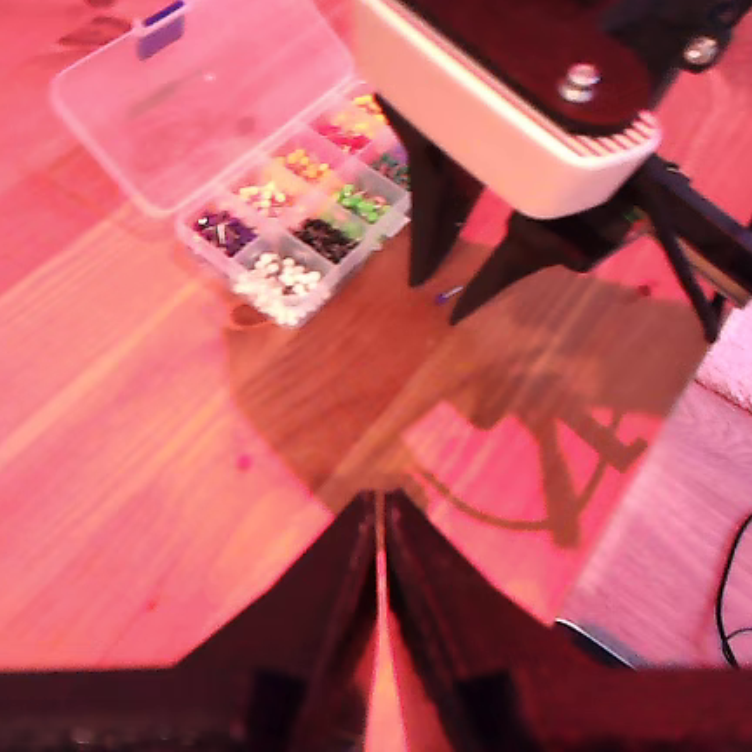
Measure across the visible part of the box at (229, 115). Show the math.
Actual size ≈ 13.7 cm
Opposite edges: (152, 16), (351, 272)
Size in pixels = √((351 − 152)² + (272 − 16)²) = 324 px
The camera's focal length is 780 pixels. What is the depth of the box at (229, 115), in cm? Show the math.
Depth = focal length × actual size / size in pixels = 780 × 13.7 / 324 = 33.0 cm
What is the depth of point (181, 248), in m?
0.32
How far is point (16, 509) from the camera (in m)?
0.25
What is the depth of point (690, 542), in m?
1.13
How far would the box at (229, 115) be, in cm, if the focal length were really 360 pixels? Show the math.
Depth = focal length × actual size / size in pixels = 360 × 13.7 / 324 = 15.2 cm
